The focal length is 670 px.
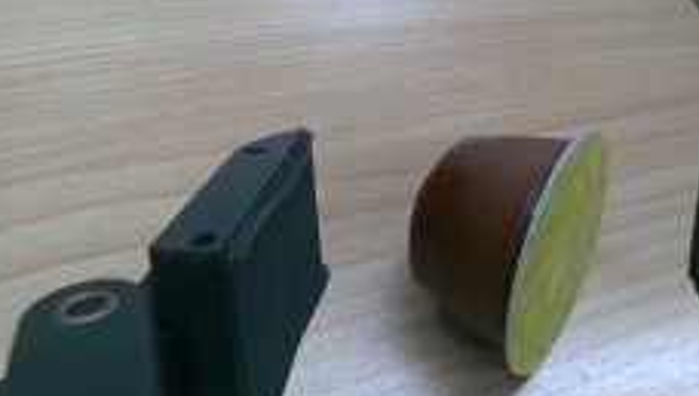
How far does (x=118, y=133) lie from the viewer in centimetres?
18.2

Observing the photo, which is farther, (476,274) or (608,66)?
(608,66)

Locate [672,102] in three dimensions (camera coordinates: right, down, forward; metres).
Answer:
(0.103, -0.030, 0.197)

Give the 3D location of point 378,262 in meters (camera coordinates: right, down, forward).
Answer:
(0.008, 0.016, 0.162)

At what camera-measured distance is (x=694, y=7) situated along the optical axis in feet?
0.744

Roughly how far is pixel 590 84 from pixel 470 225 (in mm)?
100

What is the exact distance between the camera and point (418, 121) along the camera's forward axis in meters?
0.189

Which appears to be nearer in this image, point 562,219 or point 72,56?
point 562,219

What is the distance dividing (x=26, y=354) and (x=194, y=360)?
0.017 m

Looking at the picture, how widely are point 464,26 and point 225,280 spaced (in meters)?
0.160

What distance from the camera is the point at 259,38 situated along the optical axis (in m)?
0.205

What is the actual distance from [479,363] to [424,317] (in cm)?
1.6

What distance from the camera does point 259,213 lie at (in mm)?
87

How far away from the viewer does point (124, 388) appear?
0.064 m

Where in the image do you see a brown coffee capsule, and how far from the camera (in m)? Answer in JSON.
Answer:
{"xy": [507, 240], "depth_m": 0.120}

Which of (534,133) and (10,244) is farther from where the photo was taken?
(534,133)

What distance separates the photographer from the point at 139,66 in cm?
19.6

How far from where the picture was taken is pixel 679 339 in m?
0.151
